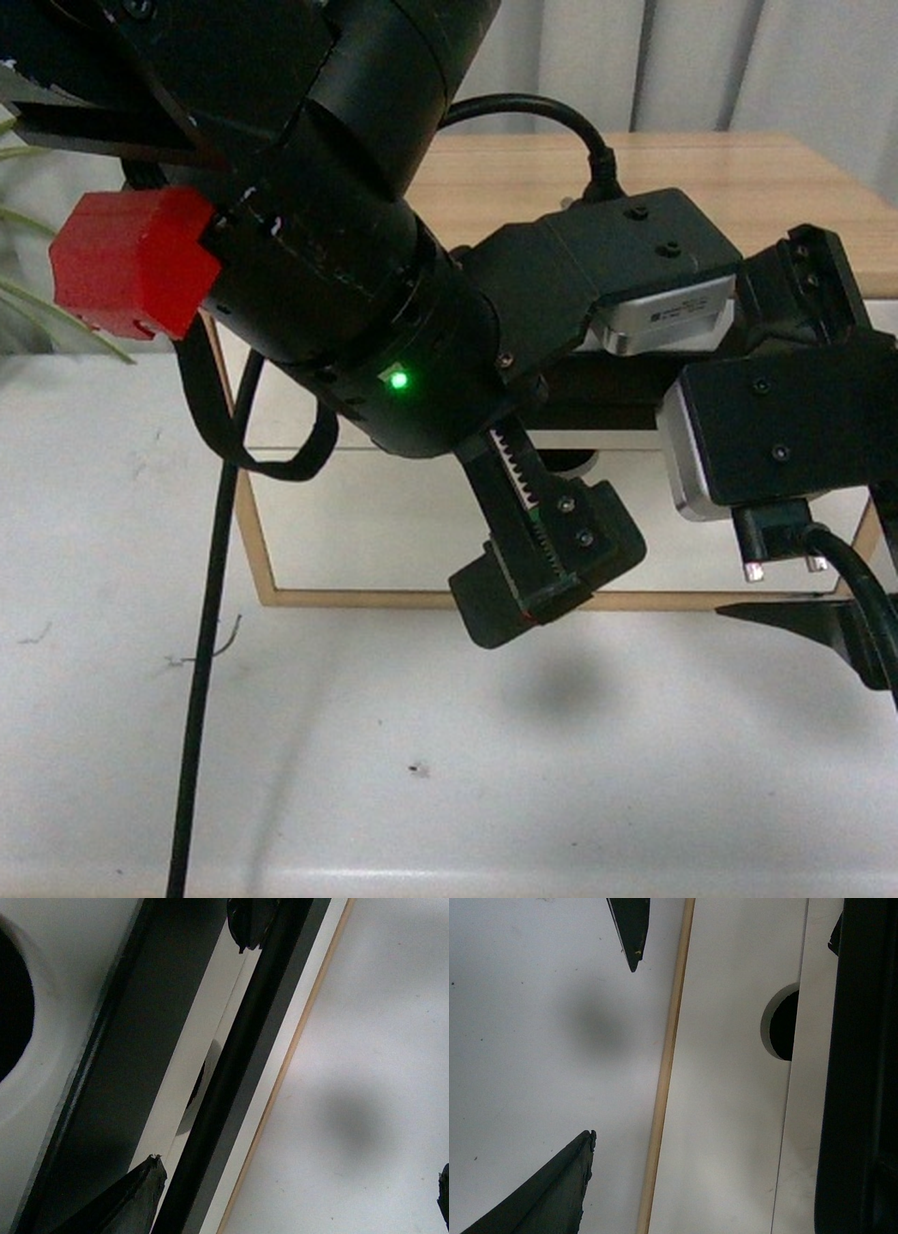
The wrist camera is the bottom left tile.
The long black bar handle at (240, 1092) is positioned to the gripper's left.
